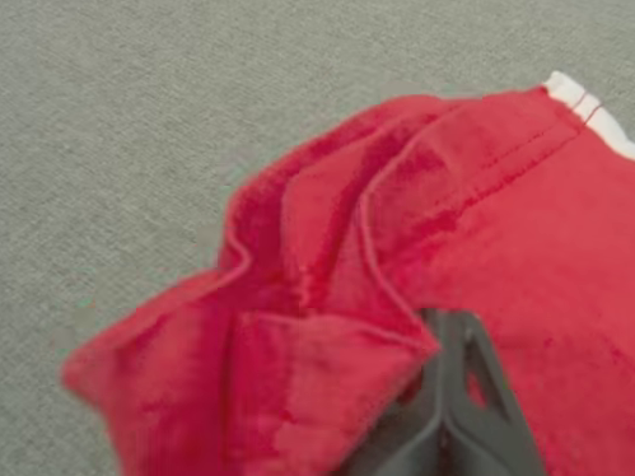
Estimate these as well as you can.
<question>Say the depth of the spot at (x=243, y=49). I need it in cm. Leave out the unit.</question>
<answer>26.6</answer>
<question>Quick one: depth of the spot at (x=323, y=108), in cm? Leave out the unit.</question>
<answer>23.4</answer>
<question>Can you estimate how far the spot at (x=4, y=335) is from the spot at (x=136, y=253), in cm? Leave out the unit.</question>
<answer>4.0</answer>
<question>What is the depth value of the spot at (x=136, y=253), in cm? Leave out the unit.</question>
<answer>19.6</answer>
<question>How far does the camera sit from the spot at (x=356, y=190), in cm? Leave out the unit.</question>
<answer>12.4</answer>
